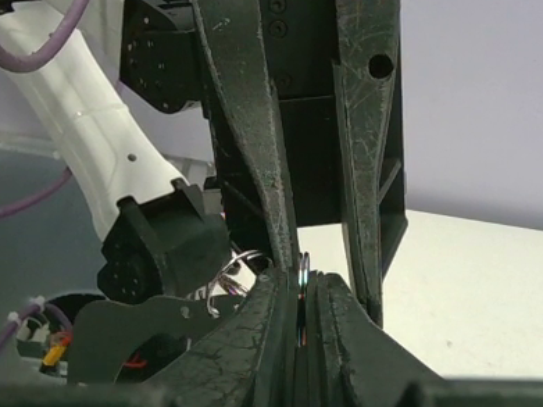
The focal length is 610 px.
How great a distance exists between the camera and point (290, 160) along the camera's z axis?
0.720ft

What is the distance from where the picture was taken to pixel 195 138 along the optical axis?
29.72 inches

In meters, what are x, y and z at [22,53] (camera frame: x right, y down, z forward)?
(-0.187, -0.113, 0.469)

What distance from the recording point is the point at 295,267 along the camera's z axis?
15.6 cm

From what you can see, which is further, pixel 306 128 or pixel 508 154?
pixel 508 154

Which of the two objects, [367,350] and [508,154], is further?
[508,154]

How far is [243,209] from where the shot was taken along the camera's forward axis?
0.20m

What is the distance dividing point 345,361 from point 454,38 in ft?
2.08

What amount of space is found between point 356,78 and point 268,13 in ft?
0.13

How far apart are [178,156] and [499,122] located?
39.8cm

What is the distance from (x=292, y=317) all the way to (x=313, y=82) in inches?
4.12

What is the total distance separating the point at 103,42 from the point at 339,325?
0.31 meters

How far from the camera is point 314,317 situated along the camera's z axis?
0.12 metres

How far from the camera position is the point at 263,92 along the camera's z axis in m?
0.18

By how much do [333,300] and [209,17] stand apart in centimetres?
10.8

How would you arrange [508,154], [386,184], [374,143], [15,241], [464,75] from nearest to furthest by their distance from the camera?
1. [374,143]
2. [386,184]
3. [15,241]
4. [464,75]
5. [508,154]

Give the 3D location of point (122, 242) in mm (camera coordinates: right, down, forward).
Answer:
(-104, 28, 436)

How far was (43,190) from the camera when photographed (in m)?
0.66

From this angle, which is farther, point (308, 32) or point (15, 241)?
point (15, 241)

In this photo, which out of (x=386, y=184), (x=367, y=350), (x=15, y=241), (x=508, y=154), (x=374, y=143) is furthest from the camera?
(x=508, y=154)

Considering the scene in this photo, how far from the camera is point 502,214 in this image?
0.80 meters

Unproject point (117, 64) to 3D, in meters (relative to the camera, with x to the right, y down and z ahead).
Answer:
(-0.090, -0.082, 0.365)

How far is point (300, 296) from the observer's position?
139 mm
